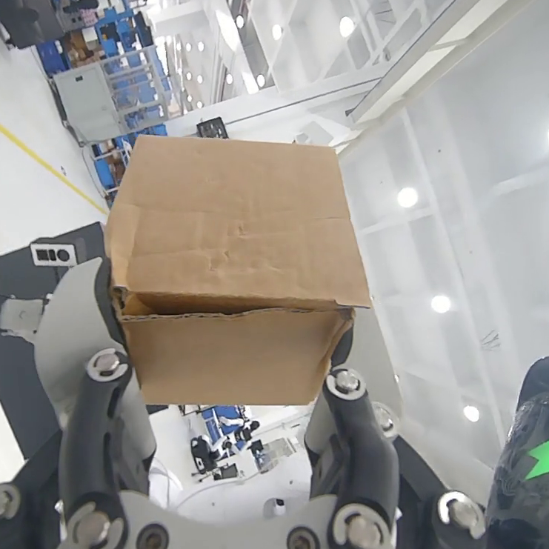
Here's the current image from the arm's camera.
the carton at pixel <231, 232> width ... 72 mm.
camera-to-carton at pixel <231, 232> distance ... 106 mm.
